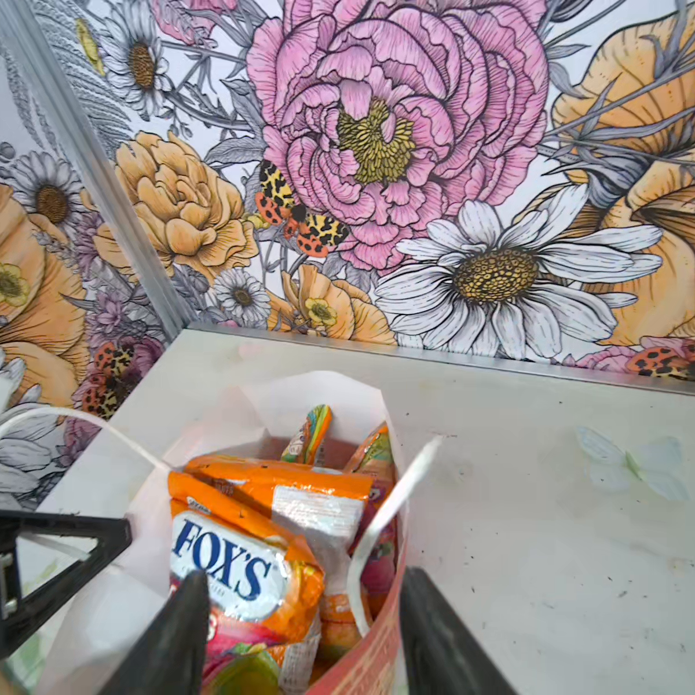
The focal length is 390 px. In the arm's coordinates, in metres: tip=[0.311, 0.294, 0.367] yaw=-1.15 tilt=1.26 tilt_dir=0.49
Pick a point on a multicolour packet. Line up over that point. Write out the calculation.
Multicolour packet: pixel (304, 447)
Going straight down, the gripper lands at: (352, 676)
Error right in the image ≈ -0.027 m
Error up in the image ≈ 0.136 m
Image right, in the arm's axes = (cos(yaw), sin(yaw)) = (cos(-1.15), sin(-1.15)) = (0.408, -0.913)
Image up, in the arm's axes = (-sin(yaw), cos(yaw)) = (0.913, 0.408)
Move = error right × image right + error up × image up = -0.027 × (0.408, -0.913) + 0.136 × (0.913, 0.408) = (0.113, 0.080) m
Target = tip + move = (0.311, 0.294) + (0.113, 0.080) = (0.424, 0.374) m
Length of the move = √(0.113² + 0.080²) = 0.138 m
Lined up to begin with (within 0.02 m)? 0.138 ≥ 0.02, so no
